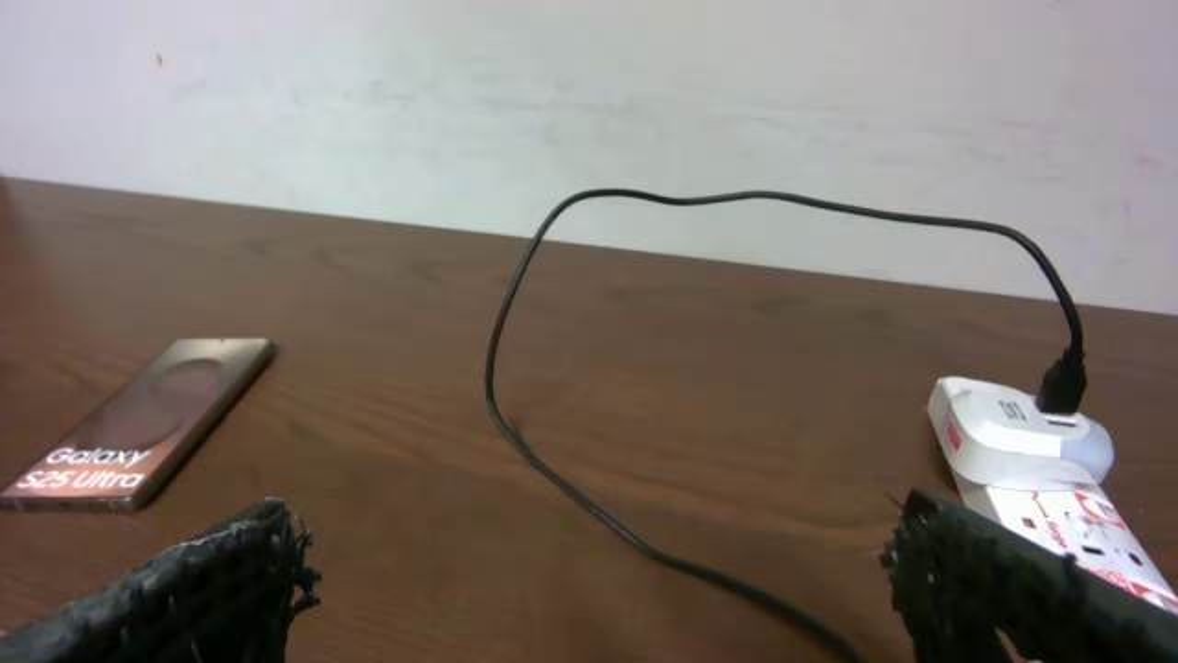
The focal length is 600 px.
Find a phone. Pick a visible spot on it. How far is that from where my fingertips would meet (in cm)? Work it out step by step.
Where the fingertips would meet: pixel (582, 548), depth ~ 9.5 cm
Phone: pixel (107, 468), depth ~ 32.5 cm
Forward = object depth - fingertip depth = 32.5 - 9.5 = 23.0 cm
Right of the fingertips ~ -26.1 cm
Down from the fingertips ~ 4.2 cm
Total distance = sqrt(forward**2 + right**2 + down**2) = sqrt(23.0**2 + (-26.1)**2 + 4.2**2) = 35.0 cm
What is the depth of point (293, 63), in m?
0.610
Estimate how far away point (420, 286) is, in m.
0.536
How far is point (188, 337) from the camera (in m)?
0.460
